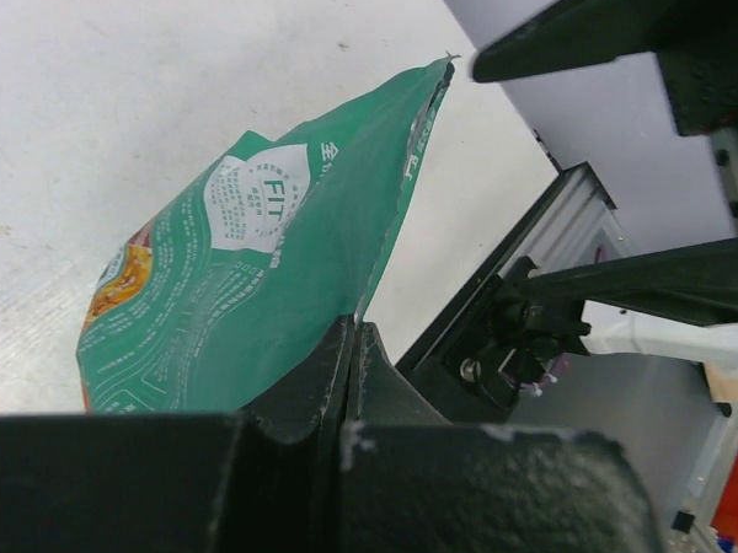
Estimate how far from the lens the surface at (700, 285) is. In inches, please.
About 5.5 in from the camera.
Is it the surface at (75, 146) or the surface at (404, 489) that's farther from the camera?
That would be the surface at (75, 146).
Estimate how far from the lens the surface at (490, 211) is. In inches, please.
The surface at (490, 211) sits about 25.3 in away.
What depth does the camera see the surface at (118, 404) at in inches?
The camera is 9.3 in from the surface at (118, 404).
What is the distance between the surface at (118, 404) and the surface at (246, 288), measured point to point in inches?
That's roughly 4.0 in.
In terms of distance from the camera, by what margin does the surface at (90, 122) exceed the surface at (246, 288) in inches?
Around 9.5 in deeper.
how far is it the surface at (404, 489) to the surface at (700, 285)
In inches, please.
~5.7 in
